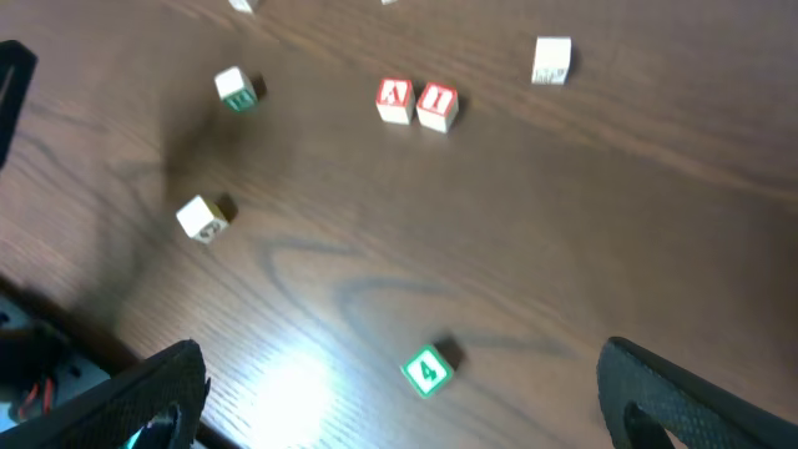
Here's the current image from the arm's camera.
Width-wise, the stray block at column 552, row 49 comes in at 3.2 cm.
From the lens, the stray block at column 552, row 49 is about 37.1 cm away.
